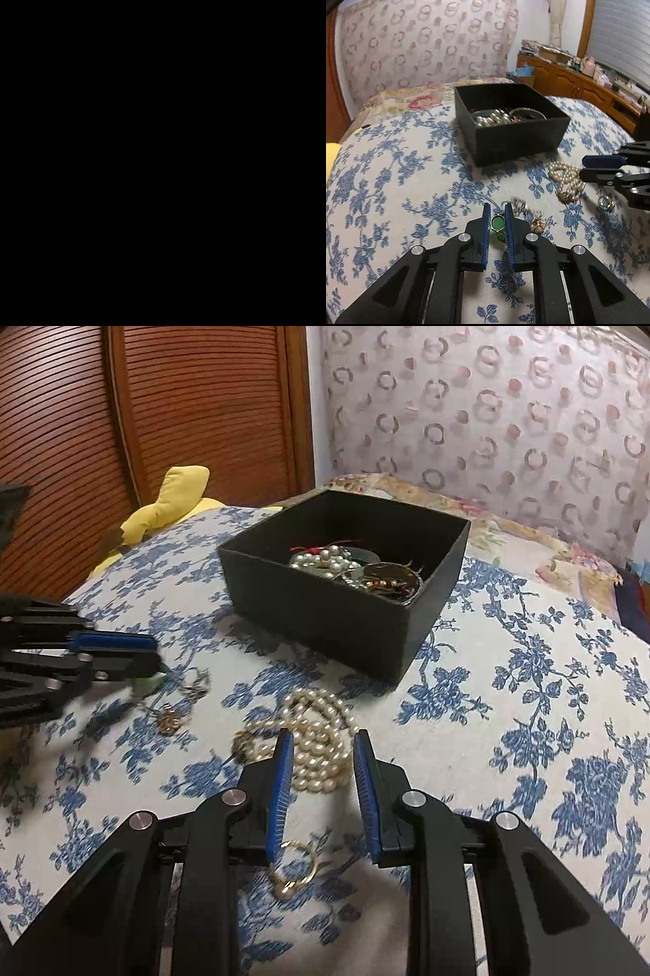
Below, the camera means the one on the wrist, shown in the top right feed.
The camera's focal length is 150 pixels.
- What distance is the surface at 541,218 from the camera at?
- 140 millimetres
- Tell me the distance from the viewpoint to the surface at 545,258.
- 58 millimetres
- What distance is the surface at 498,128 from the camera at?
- 147 millimetres
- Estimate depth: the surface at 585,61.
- 1166 millimetres
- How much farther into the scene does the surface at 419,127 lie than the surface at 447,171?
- 60 millimetres
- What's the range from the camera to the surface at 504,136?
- 159 millimetres
